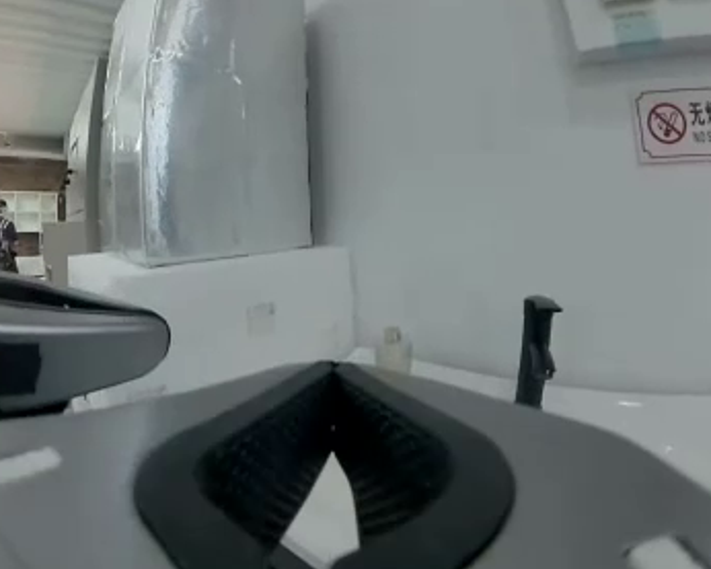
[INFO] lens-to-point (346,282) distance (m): 0.675
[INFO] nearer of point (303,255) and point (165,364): point (165,364)
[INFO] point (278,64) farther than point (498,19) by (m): 0.114
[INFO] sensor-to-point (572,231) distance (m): 0.438
